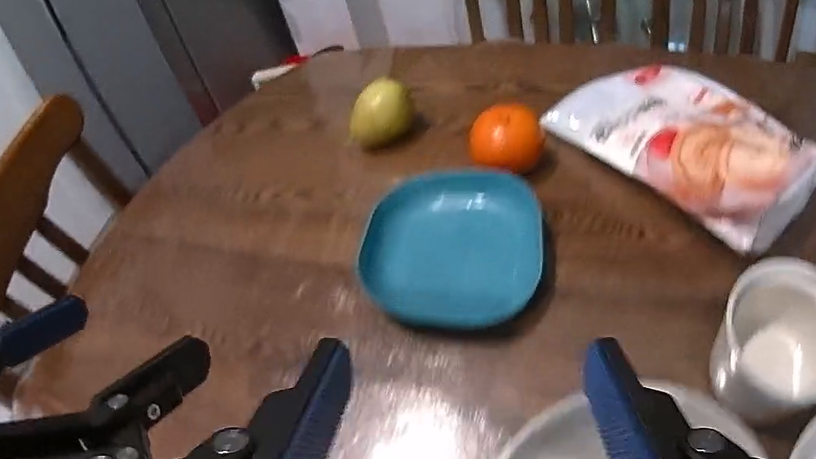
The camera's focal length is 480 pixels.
(1) Suppose the robot is aiming for the green pear but is positioned above the snack packet @ 671,129 by mistake. To fix this, should it move left or right?
Solution: left
(2) Asked to hand over the left-hand one of the two as seen in the picture, which would you give, the orange @ 506,136 or the snack packet @ 671,129?
Solution: the orange
(3) If you listed the objects in the order a Hebrew reader scans a line, which comes first, the orange @ 506,136 or the green pear?
Solution: the orange
(4) If the snack packet @ 671,129 were tagged 'large' and the green pear tagged 'small', would the tags be wrong?
Solution: no
(5) If the green pear rested centered on top of the snack packet @ 671,129, would it hide the snack packet @ 671,129 from a camera looking straight down?
Solution: no
